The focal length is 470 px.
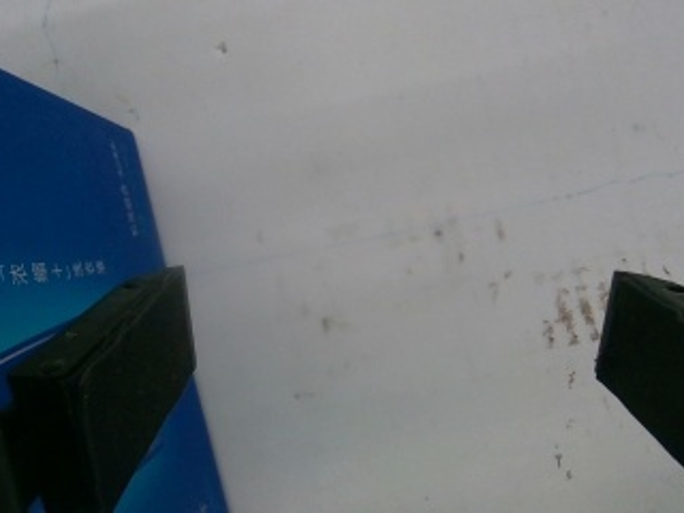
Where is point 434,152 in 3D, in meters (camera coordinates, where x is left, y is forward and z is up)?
(-0.048, 0.241, 0.054)

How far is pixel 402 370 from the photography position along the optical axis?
24.8 centimetres

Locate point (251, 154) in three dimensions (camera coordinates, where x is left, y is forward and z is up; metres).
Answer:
(0.048, 0.248, 0.054)

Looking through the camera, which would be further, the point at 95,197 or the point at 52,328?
the point at 95,197

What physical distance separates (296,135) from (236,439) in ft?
0.56

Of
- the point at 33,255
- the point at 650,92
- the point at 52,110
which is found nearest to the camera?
the point at 33,255

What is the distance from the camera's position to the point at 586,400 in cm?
24.2

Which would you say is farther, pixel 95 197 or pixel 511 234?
pixel 511 234

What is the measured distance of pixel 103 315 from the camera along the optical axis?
7.7cm

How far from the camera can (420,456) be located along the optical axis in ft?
0.82

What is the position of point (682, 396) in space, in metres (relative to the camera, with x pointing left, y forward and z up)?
(-0.055, 0.073, -0.022)

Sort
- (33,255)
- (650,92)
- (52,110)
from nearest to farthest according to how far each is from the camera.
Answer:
(33,255) → (52,110) → (650,92)

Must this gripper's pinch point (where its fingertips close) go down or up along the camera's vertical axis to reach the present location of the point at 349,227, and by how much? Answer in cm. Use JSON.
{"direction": "up", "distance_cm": 2.3}

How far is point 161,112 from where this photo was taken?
25.0cm

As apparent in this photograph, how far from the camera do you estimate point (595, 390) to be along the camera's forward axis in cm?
24.2

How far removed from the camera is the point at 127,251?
0.22 m

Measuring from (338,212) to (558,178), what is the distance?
0.12 metres

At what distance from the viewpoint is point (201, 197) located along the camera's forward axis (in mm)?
251

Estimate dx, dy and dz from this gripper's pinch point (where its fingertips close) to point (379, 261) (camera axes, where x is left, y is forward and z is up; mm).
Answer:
(-9, 133, 5)

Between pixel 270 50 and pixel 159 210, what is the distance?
4.11 inches

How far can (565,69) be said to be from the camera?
23.4cm

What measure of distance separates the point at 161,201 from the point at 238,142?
53 mm

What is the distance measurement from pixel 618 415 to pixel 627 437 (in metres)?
0.01

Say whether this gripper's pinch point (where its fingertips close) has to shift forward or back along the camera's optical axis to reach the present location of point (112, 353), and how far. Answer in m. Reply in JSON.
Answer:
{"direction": "back", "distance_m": 0.046}

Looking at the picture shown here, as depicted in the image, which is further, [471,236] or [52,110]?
[471,236]

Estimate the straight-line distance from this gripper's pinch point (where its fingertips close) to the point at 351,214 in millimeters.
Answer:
136

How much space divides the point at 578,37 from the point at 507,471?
0.23 metres
